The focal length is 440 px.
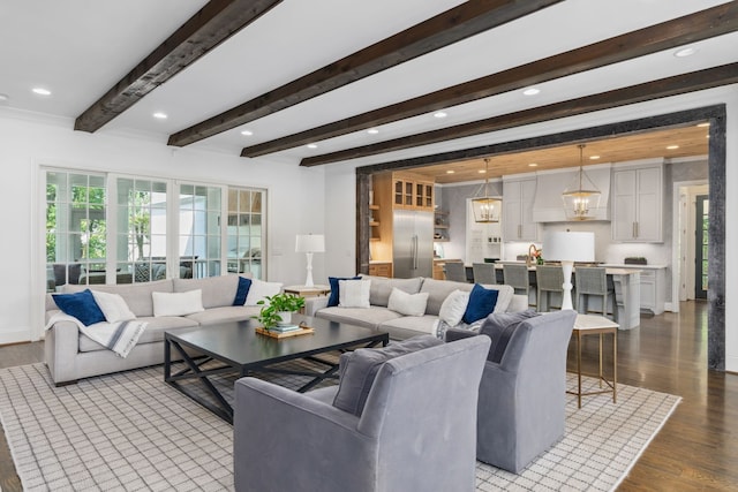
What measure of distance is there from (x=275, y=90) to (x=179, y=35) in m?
1.27

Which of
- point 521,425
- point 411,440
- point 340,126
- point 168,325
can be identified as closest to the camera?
point 411,440

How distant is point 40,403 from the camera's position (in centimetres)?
331

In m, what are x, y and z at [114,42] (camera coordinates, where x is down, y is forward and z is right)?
(-1.51, 3.22, -1.88)

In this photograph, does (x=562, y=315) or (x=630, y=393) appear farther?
(x=630, y=393)

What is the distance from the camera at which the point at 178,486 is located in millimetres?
2232

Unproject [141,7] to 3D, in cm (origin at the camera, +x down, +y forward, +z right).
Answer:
(-149, 272, -142)

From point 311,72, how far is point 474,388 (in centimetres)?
293

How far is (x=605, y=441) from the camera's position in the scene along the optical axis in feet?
8.98

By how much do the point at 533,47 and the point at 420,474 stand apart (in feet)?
9.81

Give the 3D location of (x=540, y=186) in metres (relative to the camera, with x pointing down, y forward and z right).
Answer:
(-1.22, 8.87, 3.49)

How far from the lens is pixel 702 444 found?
2717 mm

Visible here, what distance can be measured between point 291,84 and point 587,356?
4182mm

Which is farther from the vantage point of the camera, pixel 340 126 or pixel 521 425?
pixel 340 126

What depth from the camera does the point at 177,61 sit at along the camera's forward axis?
127 inches

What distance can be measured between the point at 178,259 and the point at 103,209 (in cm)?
120

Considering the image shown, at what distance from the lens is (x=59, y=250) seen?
550 cm

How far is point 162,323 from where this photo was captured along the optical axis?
430 cm

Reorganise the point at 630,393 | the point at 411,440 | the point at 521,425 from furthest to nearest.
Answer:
1. the point at 630,393
2. the point at 521,425
3. the point at 411,440

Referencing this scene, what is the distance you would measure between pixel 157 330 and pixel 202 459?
2.07 m

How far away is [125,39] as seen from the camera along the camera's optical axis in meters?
3.18

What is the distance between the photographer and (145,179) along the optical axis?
20.1 ft
